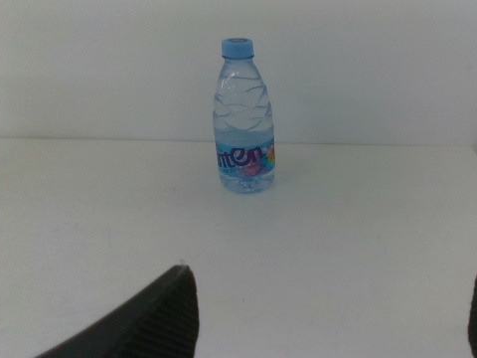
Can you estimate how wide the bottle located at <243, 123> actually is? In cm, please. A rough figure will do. 6
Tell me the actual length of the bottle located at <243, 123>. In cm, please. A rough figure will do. 17
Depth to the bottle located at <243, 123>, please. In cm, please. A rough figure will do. 48
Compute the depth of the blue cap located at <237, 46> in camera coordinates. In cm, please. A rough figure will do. 46
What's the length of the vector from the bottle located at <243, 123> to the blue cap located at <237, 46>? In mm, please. 79
